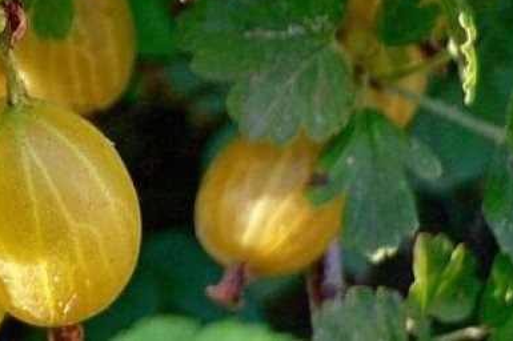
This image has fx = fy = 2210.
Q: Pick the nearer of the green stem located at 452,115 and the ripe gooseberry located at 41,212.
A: ripe gooseberry
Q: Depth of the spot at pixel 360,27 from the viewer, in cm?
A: 26.8
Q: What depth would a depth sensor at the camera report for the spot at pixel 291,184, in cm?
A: 25.5
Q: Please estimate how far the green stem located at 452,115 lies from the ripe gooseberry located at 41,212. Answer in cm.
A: 7.5
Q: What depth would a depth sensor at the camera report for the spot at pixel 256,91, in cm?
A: 25.4
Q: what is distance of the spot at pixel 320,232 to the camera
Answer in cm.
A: 25.9
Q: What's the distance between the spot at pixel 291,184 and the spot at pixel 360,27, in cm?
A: 2.4
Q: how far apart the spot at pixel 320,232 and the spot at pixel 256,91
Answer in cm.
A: 1.9
